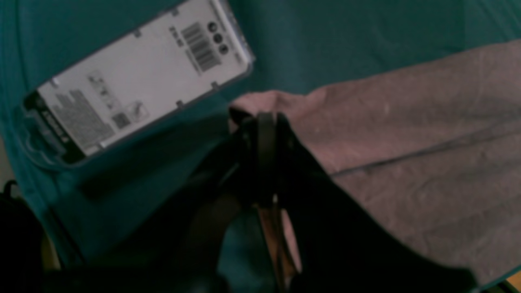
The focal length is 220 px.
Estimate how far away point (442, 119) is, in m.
0.160
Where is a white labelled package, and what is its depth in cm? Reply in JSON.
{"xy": [142, 77], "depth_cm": 11.3}
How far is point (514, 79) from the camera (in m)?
0.157
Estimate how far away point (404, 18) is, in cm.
14.6
